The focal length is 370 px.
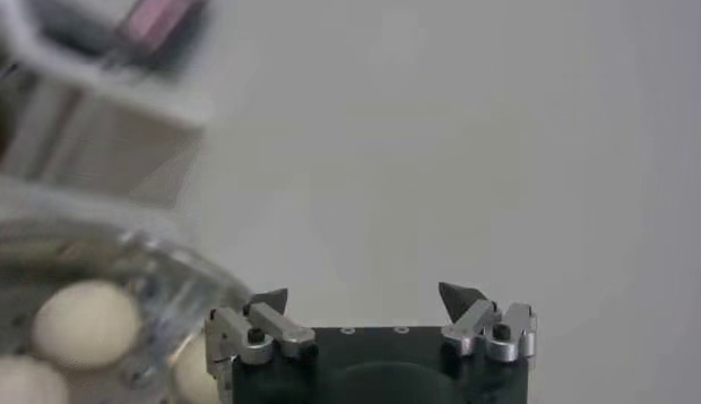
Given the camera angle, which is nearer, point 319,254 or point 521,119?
point 521,119

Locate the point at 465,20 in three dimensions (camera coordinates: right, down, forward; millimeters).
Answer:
(179, -281, 581)

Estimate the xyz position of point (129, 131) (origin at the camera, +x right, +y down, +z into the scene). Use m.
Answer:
(-0.588, -0.186, 0.983)

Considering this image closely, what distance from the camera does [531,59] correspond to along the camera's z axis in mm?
513

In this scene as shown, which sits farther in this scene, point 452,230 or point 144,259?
point 452,230

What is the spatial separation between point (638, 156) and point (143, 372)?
1.837ft

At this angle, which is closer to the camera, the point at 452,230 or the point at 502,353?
the point at 502,353

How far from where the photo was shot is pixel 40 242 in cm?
30.3

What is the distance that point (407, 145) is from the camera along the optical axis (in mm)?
587

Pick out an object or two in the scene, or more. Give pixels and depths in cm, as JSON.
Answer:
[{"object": "steamed baozi", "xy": [86, 321], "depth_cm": 29.8}]

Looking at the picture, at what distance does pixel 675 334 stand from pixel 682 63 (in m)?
0.30

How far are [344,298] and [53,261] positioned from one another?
1.250ft

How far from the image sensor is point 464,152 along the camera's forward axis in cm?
53.6

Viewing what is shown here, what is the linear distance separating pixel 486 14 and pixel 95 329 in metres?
0.63

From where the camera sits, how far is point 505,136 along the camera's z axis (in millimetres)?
508

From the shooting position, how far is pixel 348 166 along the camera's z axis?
639mm

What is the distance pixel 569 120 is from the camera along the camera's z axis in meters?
0.47

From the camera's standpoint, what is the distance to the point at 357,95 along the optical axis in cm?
66.3
